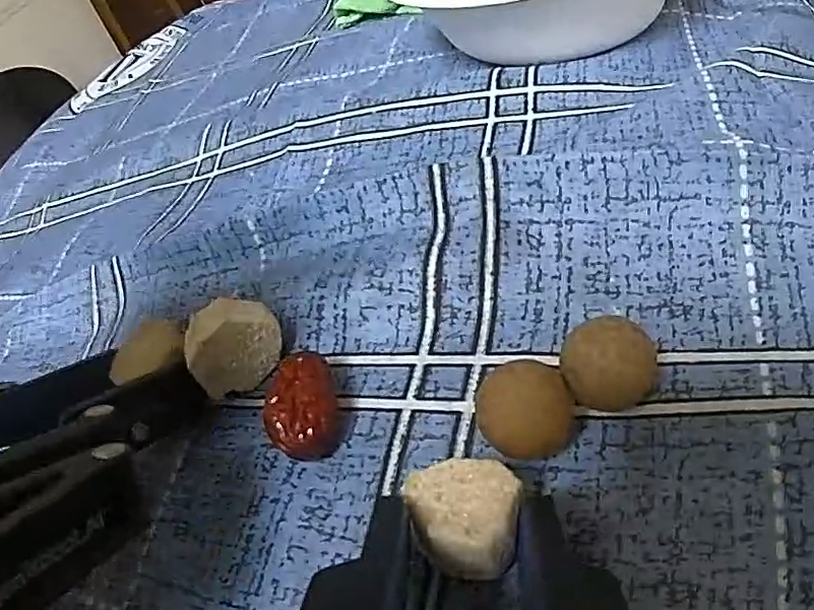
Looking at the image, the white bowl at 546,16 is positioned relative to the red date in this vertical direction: up.
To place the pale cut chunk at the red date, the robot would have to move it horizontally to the left in the image.
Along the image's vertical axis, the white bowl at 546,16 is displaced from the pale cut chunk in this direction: up.
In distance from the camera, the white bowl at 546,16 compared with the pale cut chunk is farther.
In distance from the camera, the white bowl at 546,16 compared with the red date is farther.
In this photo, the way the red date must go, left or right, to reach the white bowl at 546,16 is right.
